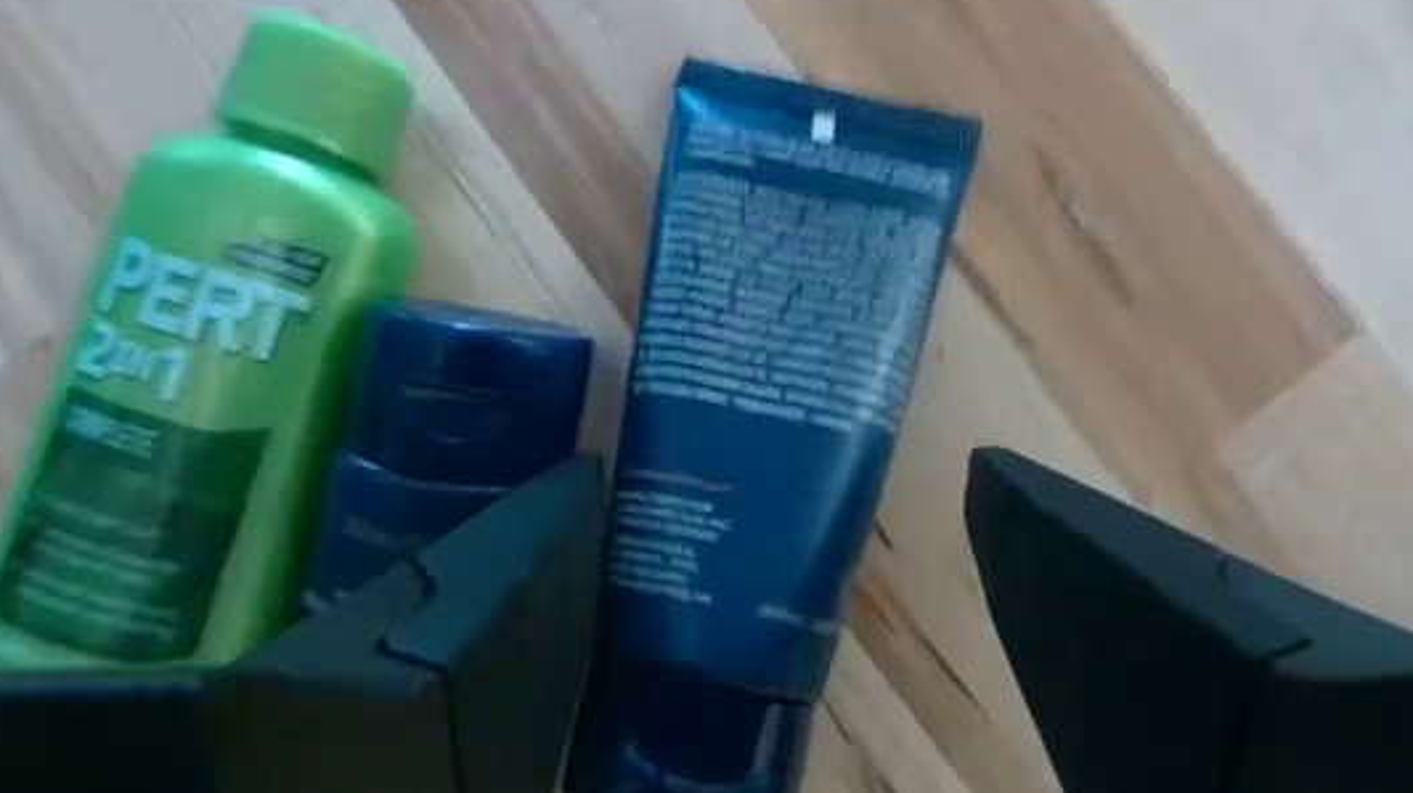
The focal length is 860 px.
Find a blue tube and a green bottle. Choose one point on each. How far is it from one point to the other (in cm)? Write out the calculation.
Blue tube: pixel (756, 359), depth ≈ 11.0 cm
Green bottle: pixel (200, 372), depth ≈ 10.1 cm
Difference across the image ≈ 6.6 cm
Depth difference = 11.0 - 10.1 = 0.9 cm
Straight-line distance = √(difference across the image² + depth difference²) = √(6.6² + 0.9²) = 6.7 cm
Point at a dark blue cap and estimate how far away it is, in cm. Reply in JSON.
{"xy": [452, 428], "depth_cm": 9.9}
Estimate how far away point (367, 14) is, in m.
0.131
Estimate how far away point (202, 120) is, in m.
0.129
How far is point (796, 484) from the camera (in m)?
0.105
